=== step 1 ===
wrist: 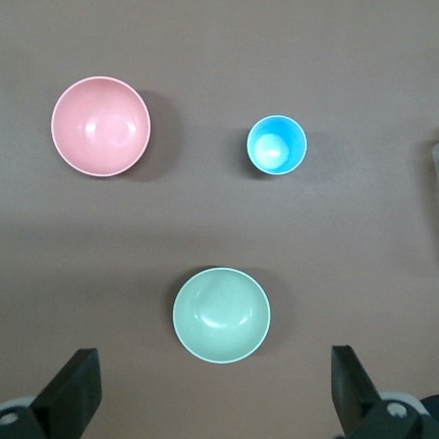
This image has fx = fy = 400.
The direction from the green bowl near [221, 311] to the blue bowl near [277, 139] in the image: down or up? Up.
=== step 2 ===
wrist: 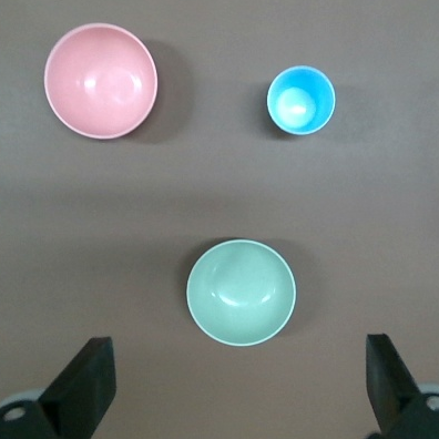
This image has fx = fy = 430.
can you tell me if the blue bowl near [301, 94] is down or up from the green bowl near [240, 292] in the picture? Up.
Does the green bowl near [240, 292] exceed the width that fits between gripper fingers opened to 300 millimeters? No.
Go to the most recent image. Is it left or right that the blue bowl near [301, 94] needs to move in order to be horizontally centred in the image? Left.
